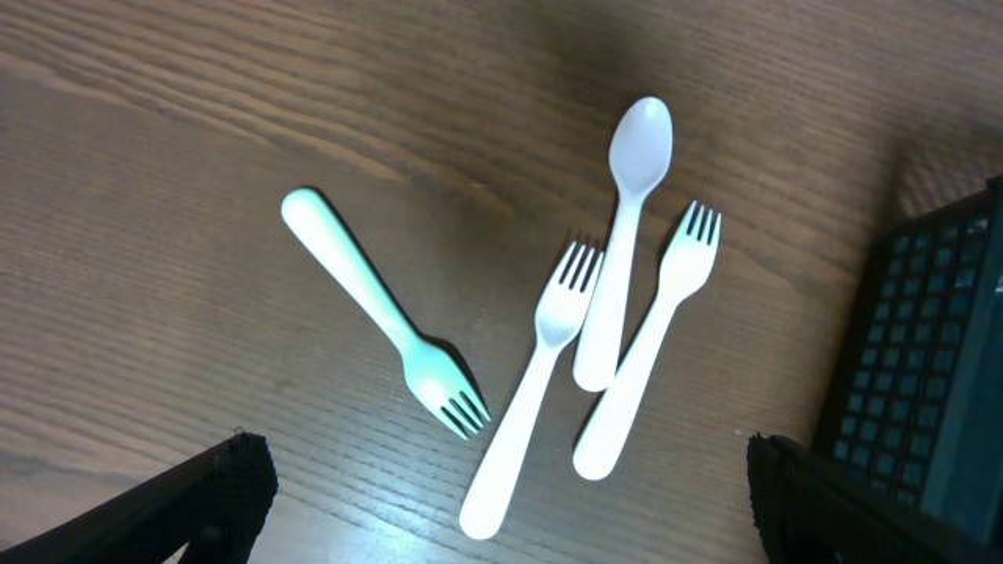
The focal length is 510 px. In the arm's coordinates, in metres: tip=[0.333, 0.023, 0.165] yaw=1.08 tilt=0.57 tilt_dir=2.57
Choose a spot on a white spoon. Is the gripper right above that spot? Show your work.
White spoon: pixel (643, 138)
Going straight down, the gripper lands at: (483, 384)
Offset right in the image ≈ 0.082 m
Offset up in the image ≈ 0.131 m
Image right, in the arm's axes = (cos(yaw), sin(yaw)) = (cos(1.08), sin(1.08)) = (0.471, 0.882)
Image up, in the arm's axes = (-sin(yaw), cos(yaw)) = (-0.882, 0.471)
Move = offset right × image right + offset up × image up = 0.082 × (0.471, 0.882) + 0.131 × (-0.882, 0.471) = (-0.077, 0.134) m
Target = tip + move = (0.333, 0.023) + (-0.077, 0.134) = (0.256, 0.157) m
Length of the move = √((-0.077)² + 0.134²) = 0.155 m
Lined up (within 0.02 m)? 0.155 ≥ 0.02, so no
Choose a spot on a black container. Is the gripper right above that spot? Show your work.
Black container: pixel (911, 425)
Going straight down, the gripper lands at: (483, 384)
Offset right in the image ≈ 0.179 m
Offset up in the image ≈ -0.011 m
Image right, in the arm's axes = (cos(yaw), sin(yaw)) = (cos(1.08), sin(1.08)) = (0.471, 0.882)
Image up, in the arm's axes = (-sin(yaw), cos(yaw)) = (-0.882, 0.471)
Move = offset right × image right + offset up × image up = 0.179 × (0.471, 0.882) + (-0.011) × (-0.882, 0.471) = (0.094, 0.153) m
Target = tip + move = (0.333, 0.023) + (0.094, 0.153) = (0.427, 0.176) m
Length of the move = √(0.094² + 0.153²) = 0.180 m
Lined up (within 0.02 m)? 0.180 ≥ 0.02, so no
